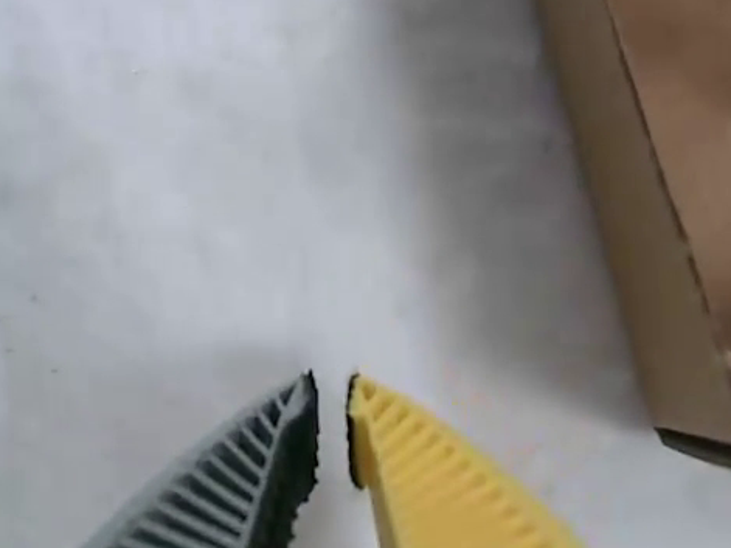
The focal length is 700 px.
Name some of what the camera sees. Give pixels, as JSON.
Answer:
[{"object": "box wall", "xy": [626, 207]}]

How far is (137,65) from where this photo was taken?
0.176 metres

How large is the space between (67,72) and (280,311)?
0.271ft

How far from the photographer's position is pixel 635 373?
156 mm

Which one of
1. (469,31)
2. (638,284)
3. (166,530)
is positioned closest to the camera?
(166,530)

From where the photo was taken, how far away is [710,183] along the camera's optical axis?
156 millimetres

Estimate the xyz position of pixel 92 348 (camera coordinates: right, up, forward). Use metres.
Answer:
(-0.064, -0.017, 0.165)

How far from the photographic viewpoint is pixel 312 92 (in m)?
0.172

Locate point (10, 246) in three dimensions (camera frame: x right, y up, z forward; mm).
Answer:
(-86, 7, 171)

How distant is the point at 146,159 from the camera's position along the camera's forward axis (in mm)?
172

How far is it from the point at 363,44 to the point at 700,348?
0.105 meters

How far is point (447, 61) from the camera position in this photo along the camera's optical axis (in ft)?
0.559

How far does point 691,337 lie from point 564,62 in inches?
2.72

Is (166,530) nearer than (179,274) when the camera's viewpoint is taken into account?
Yes

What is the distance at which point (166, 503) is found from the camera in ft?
0.324

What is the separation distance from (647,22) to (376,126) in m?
0.067

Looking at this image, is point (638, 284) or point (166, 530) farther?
point (638, 284)

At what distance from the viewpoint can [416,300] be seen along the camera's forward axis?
6.40 inches
